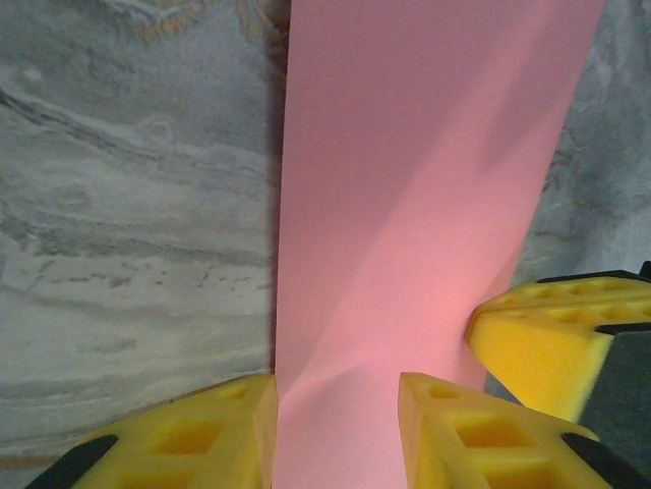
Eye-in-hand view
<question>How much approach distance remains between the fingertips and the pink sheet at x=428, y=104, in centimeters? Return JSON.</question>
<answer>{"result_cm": 3.3}</answer>
